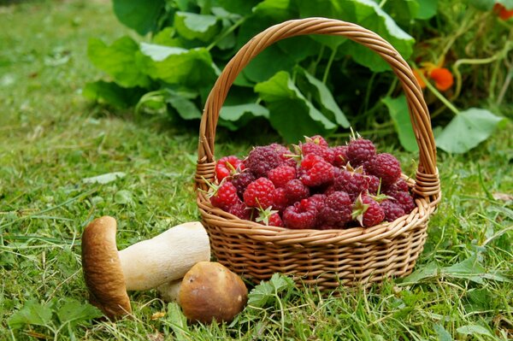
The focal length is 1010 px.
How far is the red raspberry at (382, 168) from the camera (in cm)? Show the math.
Edge pixels: (372, 157), (399, 179)
Real size: about 2.3 cm
Size in pixels = sqrt((399 - 372)^2 + (179 - 157)^2) = 35 px
Depth = focal length * real size / size in pixels = 1010 * 2.3 / 35 = 66.4 cm
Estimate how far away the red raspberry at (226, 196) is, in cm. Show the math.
Edge pixels: (233, 185), (213, 205)
Real size: about 1.9 cm
Size in pixels = sqrt((233 - 213)^2 + (205 - 185)^2) = 28 px
Depth = focal length * real size / size in pixels = 1010 * 1.9 / 28 = 68.5 cm
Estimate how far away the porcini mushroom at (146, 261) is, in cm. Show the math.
Edge pixels: (81, 258), (210, 258)
Real size: about 8.3 cm
Size in pixels = 210 - 81 = 129 px
Depth = focal length * real size / size in pixels = 1010 * 8.3 / 129 = 65.0 cm
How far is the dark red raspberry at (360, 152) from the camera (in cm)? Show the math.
Edge pixels: (346, 156), (373, 144)
Real size: about 2.1 cm
Size in pixels = sqrt((373 - 346)^2 + (156 - 144)^2) = 30 px
Depth = focal length * real size / size in pixels = 1010 * 2.1 / 30 = 70.7 cm
